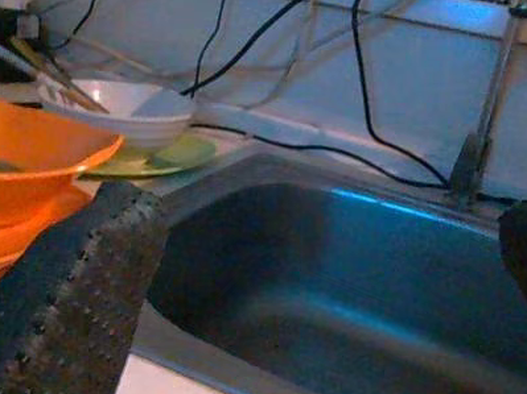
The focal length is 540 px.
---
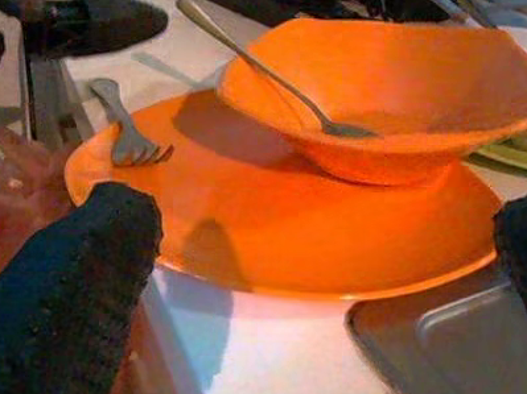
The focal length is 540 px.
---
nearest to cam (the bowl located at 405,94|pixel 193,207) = Pixel 193,207
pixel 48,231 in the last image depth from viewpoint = 8.1 cm
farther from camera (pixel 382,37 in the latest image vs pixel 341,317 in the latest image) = Pixel 382,37 in the latest image
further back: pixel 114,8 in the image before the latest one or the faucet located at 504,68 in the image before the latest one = Pixel 114,8 in the image before the latest one
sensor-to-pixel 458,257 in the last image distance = 24.1 cm
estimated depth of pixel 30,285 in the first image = 6.7 cm
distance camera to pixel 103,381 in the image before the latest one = 7.7 cm
